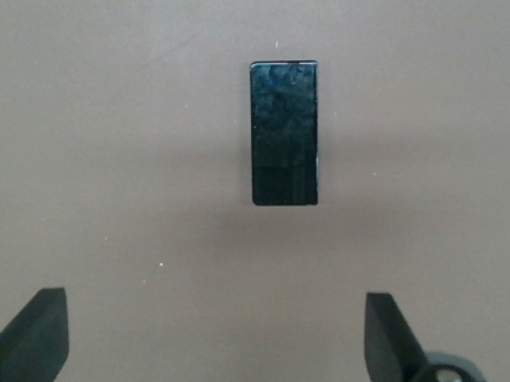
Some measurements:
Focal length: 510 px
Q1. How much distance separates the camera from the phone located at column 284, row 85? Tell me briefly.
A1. Its depth is about 54.3 cm.

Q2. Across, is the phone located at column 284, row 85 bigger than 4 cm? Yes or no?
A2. Yes.

